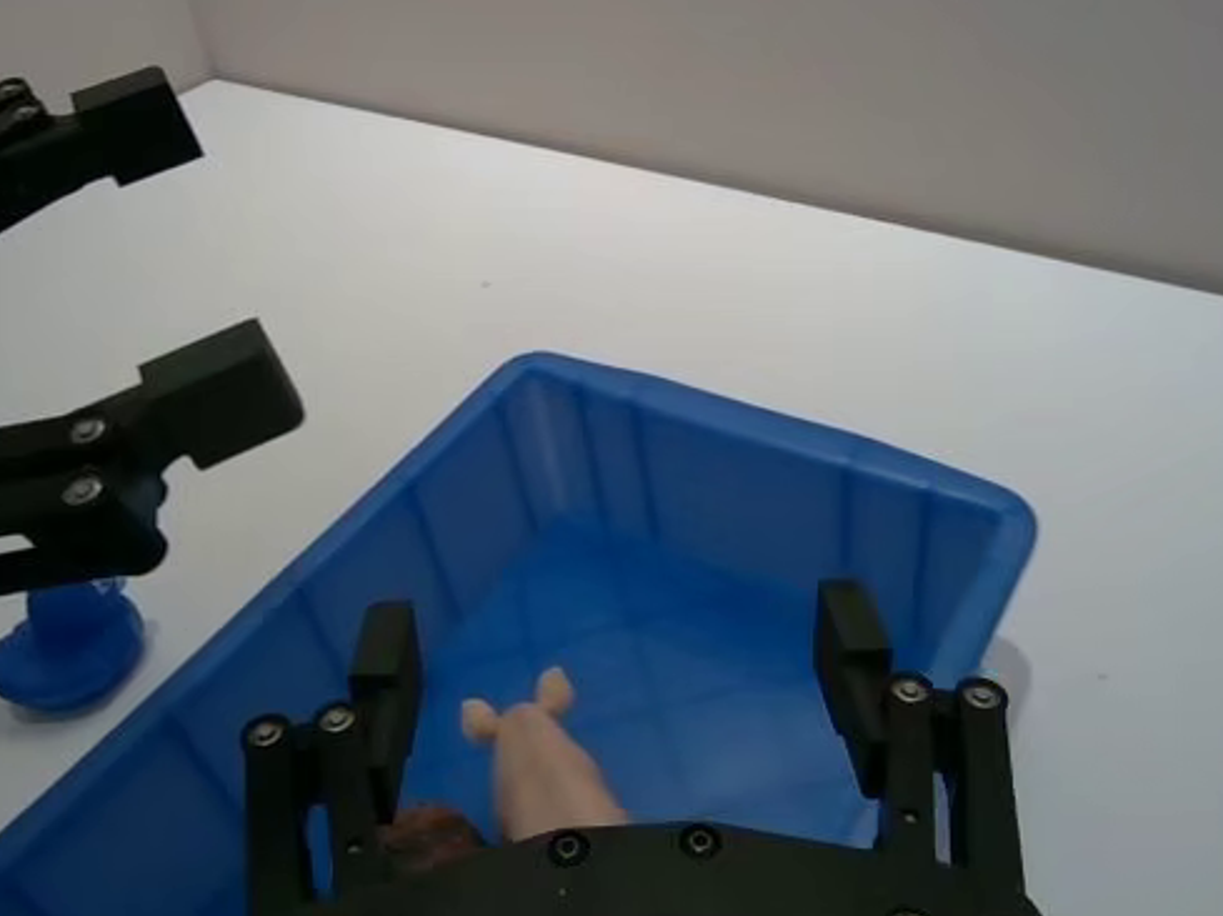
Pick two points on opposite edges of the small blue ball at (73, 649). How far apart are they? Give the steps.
Physical size: about 4.1 cm
Edges: (26, 613), (121, 687)
Size in the image = sqrt((121 - 26)^2 + (687 - 613)^2) = 120 px
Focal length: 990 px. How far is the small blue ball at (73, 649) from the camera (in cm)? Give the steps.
Distance from the camera = focal length * physical size / size in the image = 990 * 4.1 / 120 = 33.8 cm
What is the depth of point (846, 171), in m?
0.513
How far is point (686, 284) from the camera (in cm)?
49.5
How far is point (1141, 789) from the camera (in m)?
0.270
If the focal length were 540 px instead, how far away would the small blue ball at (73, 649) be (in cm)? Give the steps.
Distance from the camera = focal length * physical size / size in the image = 540 * 4.1 / 120 = 18.4 cm
